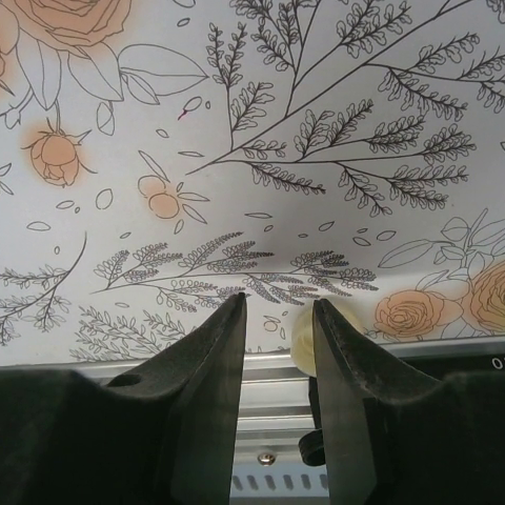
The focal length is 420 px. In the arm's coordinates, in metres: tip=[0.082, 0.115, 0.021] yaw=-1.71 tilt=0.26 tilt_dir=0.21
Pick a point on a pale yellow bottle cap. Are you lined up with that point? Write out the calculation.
Pale yellow bottle cap: pixel (303, 328)
Where the gripper would land: (281, 279)
Gap right in the image ≈ 0.009 m
Gap up in the image ≈ -0.026 m
Image right, in the arm's axes = (cos(yaw), sin(yaw)) = (cos(-1.71), sin(-1.71)) = (-0.139, -0.990)
Image up, in the arm's axes = (-sin(yaw), cos(yaw)) = (0.990, -0.139)
Move = gap right * image right + gap up * image up = 0.009 * (-0.139, -0.990) + (-0.026) * (0.990, -0.139) = (-0.027, -0.005) m
Goal = tip + move = (0.082, 0.115) + (-0.027, -0.005) = (0.055, 0.110) m
Distance to move = sqrt((-0.027)^2 + (-0.005)^2) = 0.027 m
Lined up (within 0.02 m)? 0.027 >= 0.02, so no
